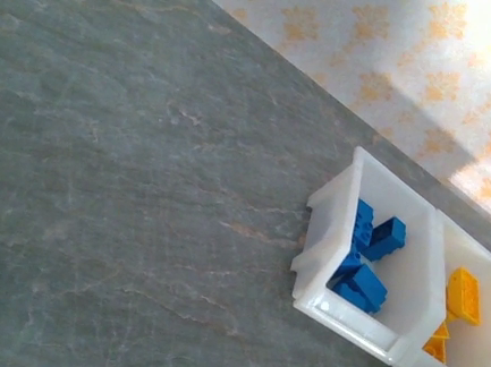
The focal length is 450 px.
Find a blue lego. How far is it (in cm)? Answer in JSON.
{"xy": [389, 235], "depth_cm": 47.9}
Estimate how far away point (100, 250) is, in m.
0.331
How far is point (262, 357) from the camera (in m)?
0.371
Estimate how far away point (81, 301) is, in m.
0.306
